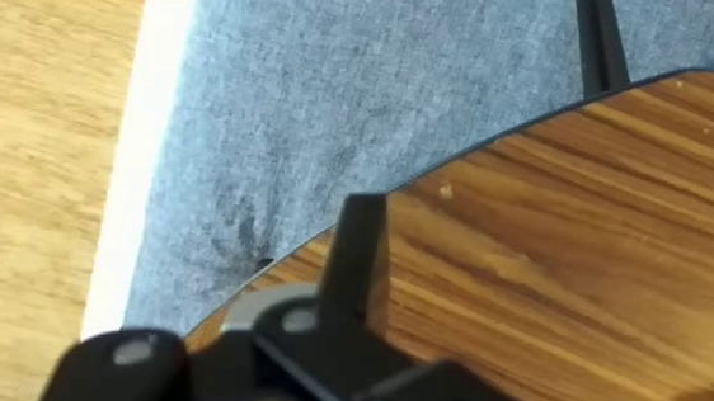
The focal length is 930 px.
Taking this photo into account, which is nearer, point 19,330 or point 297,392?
point 297,392

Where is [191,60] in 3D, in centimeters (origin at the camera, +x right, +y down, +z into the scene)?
(-13.9, -12.0, 80.6)

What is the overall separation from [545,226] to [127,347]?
0.633ft

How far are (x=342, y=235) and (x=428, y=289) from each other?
16.1 centimetres

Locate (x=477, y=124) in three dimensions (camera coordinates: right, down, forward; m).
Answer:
(0.103, -0.065, 0.790)

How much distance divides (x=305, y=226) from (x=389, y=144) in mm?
112

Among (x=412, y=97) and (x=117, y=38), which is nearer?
(x=412, y=97)

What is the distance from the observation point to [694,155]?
0.882 ft

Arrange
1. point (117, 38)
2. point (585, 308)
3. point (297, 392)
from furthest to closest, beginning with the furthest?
point (117, 38), point (585, 308), point (297, 392)

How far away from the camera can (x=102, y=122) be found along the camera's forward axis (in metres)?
1.294

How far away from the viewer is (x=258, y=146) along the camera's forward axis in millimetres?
820

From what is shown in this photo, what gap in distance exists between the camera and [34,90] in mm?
1286

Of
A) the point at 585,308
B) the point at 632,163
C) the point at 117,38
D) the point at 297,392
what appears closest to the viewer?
the point at 297,392

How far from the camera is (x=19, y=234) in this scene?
1.367m

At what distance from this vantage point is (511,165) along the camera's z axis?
279 mm

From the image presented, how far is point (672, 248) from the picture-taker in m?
0.284

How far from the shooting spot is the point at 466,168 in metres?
0.282

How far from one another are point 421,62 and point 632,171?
0.513m

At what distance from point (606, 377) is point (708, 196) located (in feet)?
0.237

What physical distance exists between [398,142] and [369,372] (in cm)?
70.5

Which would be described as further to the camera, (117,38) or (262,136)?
(117,38)

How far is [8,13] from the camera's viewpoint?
1.249 metres

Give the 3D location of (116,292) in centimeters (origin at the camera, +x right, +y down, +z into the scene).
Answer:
(-24.3, 9.2, 100.0)
